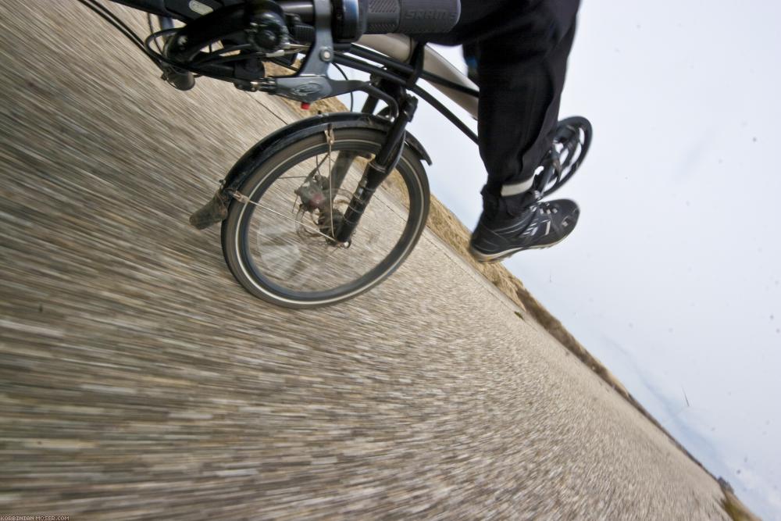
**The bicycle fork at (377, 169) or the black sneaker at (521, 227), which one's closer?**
The bicycle fork.

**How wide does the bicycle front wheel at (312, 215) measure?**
480mm.

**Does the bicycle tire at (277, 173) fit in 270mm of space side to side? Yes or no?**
No.

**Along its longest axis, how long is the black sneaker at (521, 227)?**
297mm.

